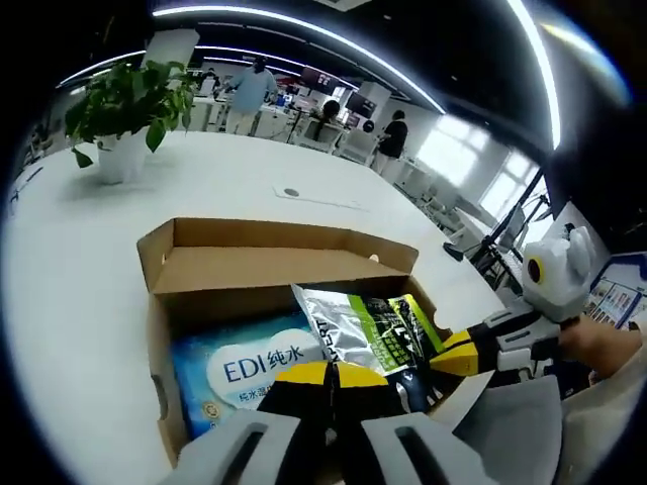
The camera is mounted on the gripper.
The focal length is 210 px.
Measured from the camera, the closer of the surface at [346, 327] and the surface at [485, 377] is the surface at [346, 327].
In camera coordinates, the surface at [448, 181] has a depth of 406.3cm.
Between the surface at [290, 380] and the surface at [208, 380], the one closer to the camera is the surface at [290, 380].
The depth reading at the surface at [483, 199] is 351.5cm.
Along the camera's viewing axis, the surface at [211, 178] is 42.6cm out.
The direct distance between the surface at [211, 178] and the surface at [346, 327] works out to 48.6cm.
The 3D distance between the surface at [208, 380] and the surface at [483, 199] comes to 490.1cm.
